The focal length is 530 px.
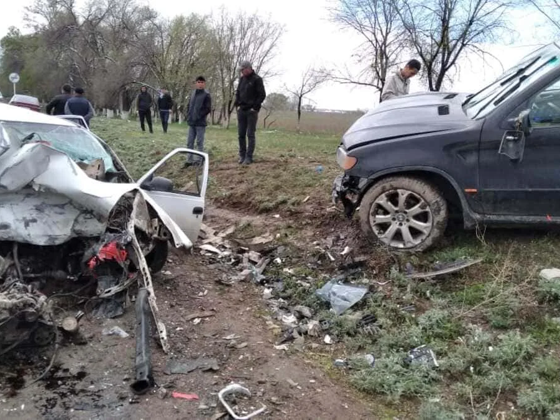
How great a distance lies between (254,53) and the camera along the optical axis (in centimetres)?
4163

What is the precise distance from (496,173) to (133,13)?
48.0m

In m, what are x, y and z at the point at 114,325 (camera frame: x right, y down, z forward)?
(-1.39, 0.97, 4.41)

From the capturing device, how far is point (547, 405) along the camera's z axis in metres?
3.43

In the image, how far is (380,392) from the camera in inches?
148

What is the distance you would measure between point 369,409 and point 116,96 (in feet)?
149

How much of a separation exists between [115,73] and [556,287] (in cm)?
4476

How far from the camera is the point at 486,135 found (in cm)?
486

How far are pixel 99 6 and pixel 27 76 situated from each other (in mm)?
15023

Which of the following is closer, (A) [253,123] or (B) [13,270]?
(B) [13,270]

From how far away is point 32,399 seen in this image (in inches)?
134

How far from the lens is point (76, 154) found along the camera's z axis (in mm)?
5490

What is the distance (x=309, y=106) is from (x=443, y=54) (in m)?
18.6

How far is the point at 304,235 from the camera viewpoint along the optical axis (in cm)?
660

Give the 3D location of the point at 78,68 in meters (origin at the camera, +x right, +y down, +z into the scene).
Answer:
(-18.57, -13.04, 48.51)

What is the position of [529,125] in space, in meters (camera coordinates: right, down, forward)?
(2.24, -0.76, 4.71)

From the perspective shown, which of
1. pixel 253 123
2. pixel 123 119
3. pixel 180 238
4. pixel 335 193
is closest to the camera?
pixel 180 238

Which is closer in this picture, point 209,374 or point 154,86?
point 209,374

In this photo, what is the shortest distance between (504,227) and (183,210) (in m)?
3.30

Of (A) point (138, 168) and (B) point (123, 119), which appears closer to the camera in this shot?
(A) point (138, 168)

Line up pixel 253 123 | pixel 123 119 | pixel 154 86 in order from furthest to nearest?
1. pixel 154 86
2. pixel 123 119
3. pixel 253 123

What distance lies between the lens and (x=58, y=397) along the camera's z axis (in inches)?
135

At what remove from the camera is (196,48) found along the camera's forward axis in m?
39.9
